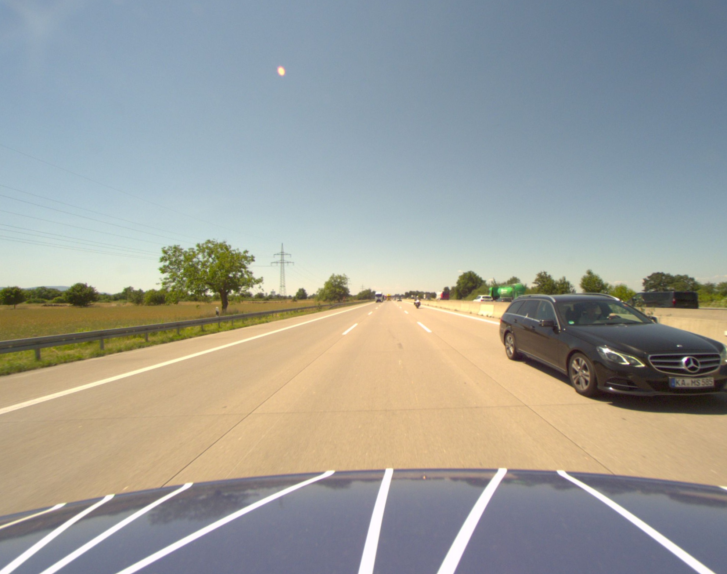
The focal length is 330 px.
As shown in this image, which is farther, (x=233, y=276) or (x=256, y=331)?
(x=233, y=276)

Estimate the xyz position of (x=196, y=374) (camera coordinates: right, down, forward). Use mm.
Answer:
(-3868, 2066, 8106)

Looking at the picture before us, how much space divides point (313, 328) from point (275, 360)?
9661 millimetres

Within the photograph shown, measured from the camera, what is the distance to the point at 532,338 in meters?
7.08

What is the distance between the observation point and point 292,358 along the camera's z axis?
9.58 meters

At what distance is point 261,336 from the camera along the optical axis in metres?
15.9

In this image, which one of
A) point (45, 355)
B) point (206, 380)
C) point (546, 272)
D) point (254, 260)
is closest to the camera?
point (206, 380)

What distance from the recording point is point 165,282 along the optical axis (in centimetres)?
3429

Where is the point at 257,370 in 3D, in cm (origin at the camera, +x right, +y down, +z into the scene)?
(-250, 202, 818)

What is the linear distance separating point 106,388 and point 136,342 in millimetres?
8881

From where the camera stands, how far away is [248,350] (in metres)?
11.6

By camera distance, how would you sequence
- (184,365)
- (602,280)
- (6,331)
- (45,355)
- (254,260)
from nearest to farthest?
(184,365), (45,355), (6,331), (254,260), (602,280)

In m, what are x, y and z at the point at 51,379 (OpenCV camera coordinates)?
(-7.23, 2.19, 8.37)

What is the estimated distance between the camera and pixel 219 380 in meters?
7.34

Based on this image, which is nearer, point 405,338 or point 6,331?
point 405,338

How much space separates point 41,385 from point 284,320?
19370mm

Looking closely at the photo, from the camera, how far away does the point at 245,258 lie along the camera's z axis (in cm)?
3637

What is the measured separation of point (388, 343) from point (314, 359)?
339 cm

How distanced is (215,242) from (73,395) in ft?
115

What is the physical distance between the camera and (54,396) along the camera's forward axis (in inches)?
266

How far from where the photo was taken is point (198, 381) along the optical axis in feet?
24.1

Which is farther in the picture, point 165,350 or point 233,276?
point 233,276

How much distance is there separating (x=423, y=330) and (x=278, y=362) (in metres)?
8.46
